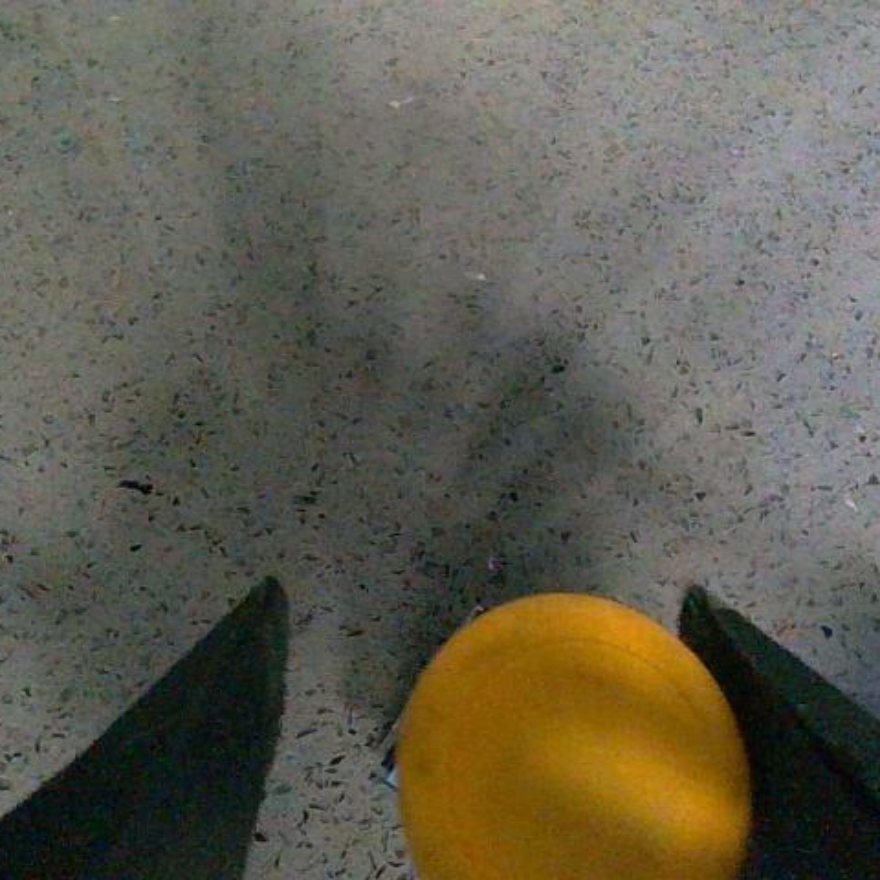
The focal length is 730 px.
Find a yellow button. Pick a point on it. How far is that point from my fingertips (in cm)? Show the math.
Where the fingertips would meet: at (476, 604), depth ≈ 10.2 cm
Yellow button: at (569, 750), depth ≈ 7.4 cm
Ahead = object depth - fingertip depth = 7.4 - 10.2 = -2.8 cm
Right of the fingertips ≈ 0.7 cm
Down from the fingertips ≈ 0.9 cm
Total distance = √(ahead² + right² + down²) = √((-2.8)² + 0.7² + 0.9²) = 3.0 cm
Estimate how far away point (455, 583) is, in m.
0.15
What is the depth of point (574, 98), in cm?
20.7
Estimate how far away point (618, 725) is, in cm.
7.5
